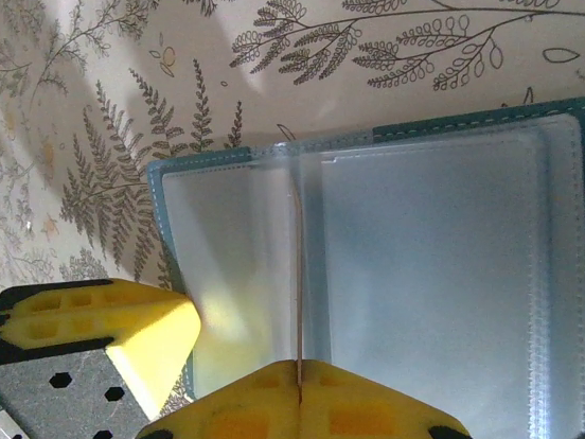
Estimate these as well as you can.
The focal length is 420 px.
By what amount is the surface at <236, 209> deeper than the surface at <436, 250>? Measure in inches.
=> around 1.6 in
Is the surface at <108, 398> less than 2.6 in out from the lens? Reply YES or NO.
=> NO
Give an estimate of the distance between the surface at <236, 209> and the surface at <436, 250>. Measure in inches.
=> around 2.8 in
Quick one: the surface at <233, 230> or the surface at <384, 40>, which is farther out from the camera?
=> the surface at <233, 230>
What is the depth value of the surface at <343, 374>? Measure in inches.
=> around 3.2 in
